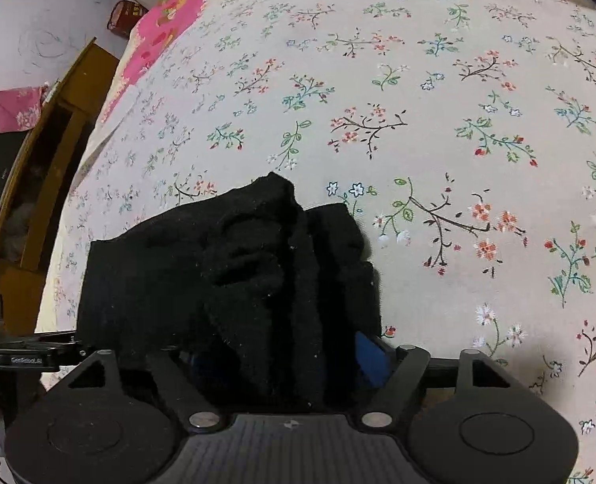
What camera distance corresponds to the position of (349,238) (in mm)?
141

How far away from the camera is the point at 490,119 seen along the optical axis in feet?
0.48

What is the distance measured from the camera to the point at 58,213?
2.390ft

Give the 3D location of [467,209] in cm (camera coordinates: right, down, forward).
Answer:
(9.2, -1.9, 13.9)

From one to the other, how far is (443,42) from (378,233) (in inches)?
7.26

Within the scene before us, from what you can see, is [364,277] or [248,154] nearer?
[364,277]

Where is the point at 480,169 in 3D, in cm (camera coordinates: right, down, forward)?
(10.6, -4.4, 14.1)

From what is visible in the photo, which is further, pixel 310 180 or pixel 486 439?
pixel 310 180

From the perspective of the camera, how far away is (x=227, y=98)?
28.4cm

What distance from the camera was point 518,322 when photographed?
0.11m

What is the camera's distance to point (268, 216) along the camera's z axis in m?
0.12

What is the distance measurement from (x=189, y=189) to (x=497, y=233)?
0.25 m

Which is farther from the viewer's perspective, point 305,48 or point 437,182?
point 305,48

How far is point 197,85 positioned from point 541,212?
15.58 inches

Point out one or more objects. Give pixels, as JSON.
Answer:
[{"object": "wooden cabinet", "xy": [41, 174]}, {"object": "pants", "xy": [231, 268]}, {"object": "red box", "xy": [126, 17]}]

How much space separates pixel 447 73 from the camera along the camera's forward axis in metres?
0.17

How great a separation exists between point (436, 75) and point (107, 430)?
258 mm

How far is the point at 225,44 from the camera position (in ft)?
1.12
